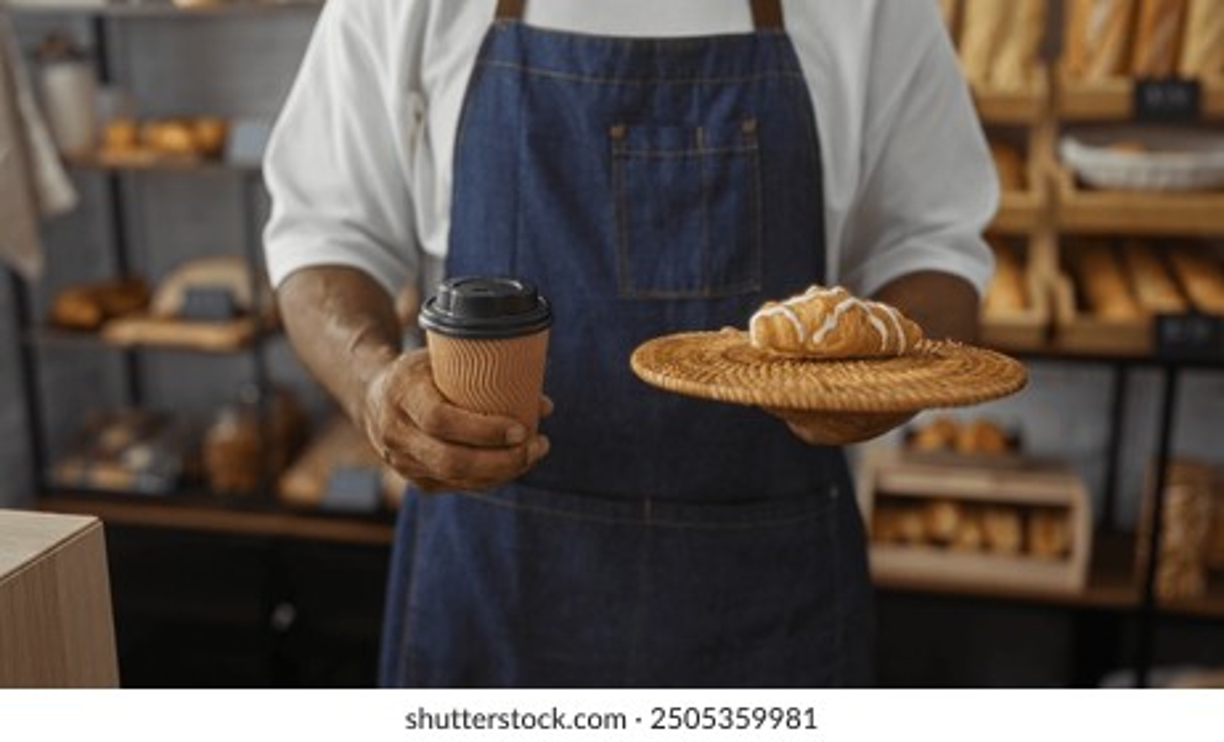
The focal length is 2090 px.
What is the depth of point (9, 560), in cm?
134.1
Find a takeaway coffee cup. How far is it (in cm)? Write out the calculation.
Location: (488, 345)
Edges: (464, 276), (531, 430)
Size in pixels = √((531 - 464)² + (430 - 276)²) = 168 px
Physical size ≈ 11.2 cm
Depth = focal length × physical size / size in pixels = 2090 × 11.2 / 168 = 139.3 cm
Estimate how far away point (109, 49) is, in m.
4.083
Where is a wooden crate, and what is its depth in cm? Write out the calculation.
Location: (976, 494)
Edges: (859, 496), (1090, 539)
Size in pixels = √((1090 - 859)² + (539 - 496)²) = 235 px
Physical size ≈ 38.1 cm
Depth = focal length × physical size / size in pixels = 2090 × 38.1 / 235 = 338.8 cm
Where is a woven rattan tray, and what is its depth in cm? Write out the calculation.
Location: (827, 377)
Edges: (631, 361), (1023, 382)
Size in pixels = √((1023 - 631)² + (382 - 361)²) = 393 px
Physical size ≈ 26.0 cm
Depth = focal length × physical size / size in pixels = 2090 × 26.0 / 393 = 138.3 cm
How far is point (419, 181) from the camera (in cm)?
199.3
